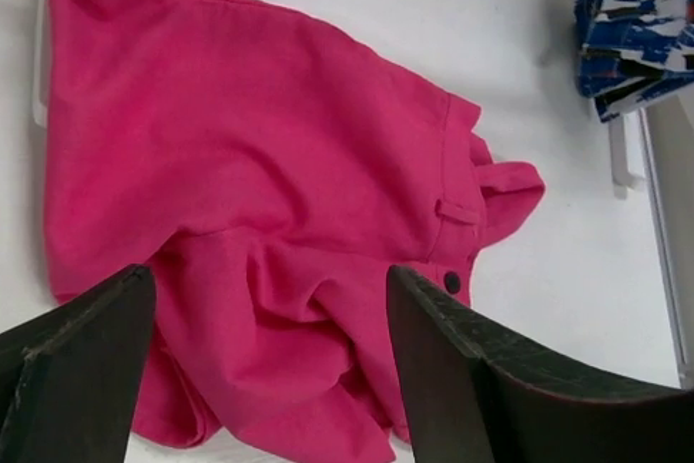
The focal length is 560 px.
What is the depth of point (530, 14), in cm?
69.2
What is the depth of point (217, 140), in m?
0.445
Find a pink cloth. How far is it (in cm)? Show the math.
Position in the image: (240, 150)
Edges: (236, 434), (303, 15)
Size in the image = sqrt((303 - 236)^2 + (434 - 15)^2) = 424 px
Real size: about 34.0 cm
Distance from the camera = focal length * real size / size in the image = 560 * 34.0 / 424 = 44.9 cm
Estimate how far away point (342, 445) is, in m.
0.427
